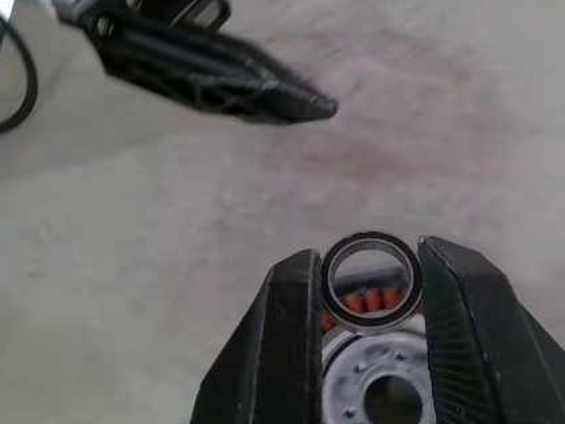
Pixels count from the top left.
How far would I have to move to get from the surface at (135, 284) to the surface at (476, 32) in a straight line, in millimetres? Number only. 232
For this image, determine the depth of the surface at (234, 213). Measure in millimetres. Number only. 240
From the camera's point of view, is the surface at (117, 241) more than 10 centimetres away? yes
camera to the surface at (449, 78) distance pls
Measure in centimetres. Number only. 28.2
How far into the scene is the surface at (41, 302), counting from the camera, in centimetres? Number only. 22.2
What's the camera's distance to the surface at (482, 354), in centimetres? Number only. 6.4
